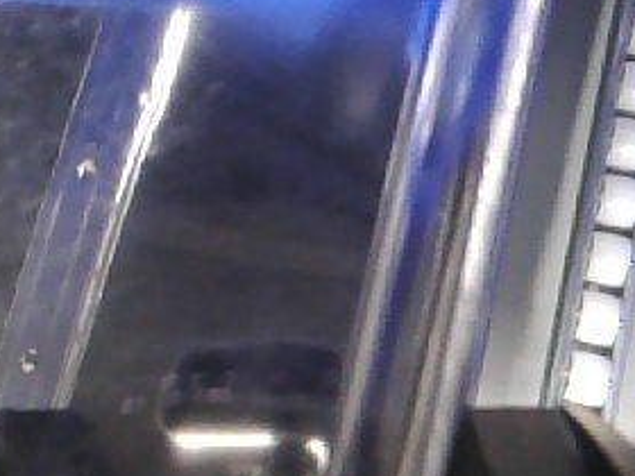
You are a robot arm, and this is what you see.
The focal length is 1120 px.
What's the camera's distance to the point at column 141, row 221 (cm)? approximately 26.6 cm
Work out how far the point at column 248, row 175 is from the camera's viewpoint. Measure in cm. approximately 26.4 cm
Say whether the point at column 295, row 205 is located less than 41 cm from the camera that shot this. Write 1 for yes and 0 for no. 1
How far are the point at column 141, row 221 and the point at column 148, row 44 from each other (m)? approximately 0.047 m
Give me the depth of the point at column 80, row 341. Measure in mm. approximately 266 mm
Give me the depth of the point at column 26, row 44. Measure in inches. approximately 11.2 in
